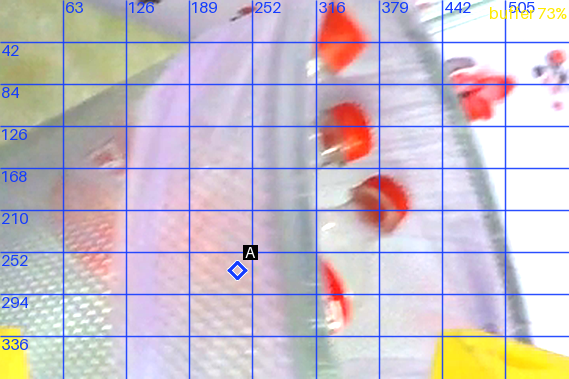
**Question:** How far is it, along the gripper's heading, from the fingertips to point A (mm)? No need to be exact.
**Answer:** approximately 34mm

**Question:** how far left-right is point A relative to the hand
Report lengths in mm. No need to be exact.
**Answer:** 2mm right

